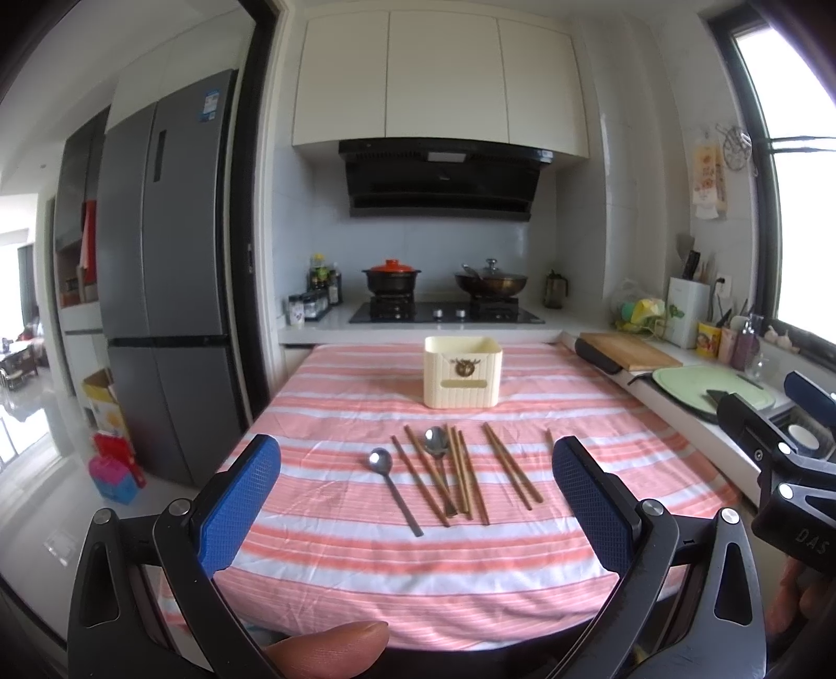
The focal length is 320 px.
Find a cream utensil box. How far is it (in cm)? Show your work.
Position in the image: (463, 369)
Opposite edges: (424, 372), (500, 372)
Apparent span = 500 - 424 = 76 px
True span ≈ 15.9 cm
Distance = focal length · true span / apparent span = 320 · 15.9 / 76 = 66.9 cm
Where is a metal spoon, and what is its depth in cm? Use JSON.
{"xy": [379, 458], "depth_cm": 47.9}
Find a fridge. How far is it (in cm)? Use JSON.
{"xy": [175, 366], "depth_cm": 105.1}
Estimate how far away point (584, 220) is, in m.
1.24
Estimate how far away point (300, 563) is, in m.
0.29
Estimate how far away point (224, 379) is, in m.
1.06
